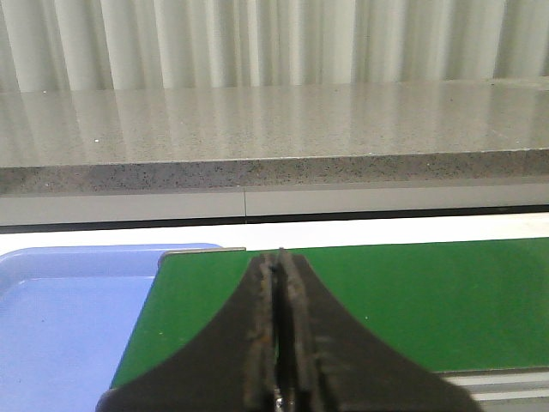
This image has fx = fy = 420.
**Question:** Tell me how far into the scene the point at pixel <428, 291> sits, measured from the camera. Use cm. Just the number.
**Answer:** 32.0

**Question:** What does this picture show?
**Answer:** It shows a dark gripper near green and blue tray-like surfaces, with a speckled countertop behind them.

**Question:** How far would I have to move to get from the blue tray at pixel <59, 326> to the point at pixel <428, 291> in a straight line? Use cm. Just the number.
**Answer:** 33.2

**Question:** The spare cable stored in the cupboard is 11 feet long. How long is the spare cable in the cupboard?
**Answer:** The spare cable is 11 feet long.

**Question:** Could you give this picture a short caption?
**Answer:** A dark gripper hovers in front of a green surface beside a blue one, below a speckled stone counter.

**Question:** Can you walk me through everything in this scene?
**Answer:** A blurry dark gripper reaches in from the bottom of the view, in front of a flat green surface with a pale blue one to its left. Behind them is a white area, then a speckled grey-beige counter with a pale front. Pale vertical folds or panels fill the background at the top.

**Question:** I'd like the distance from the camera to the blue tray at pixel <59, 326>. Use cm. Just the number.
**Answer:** 39.8

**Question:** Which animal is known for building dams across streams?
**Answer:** The beaver

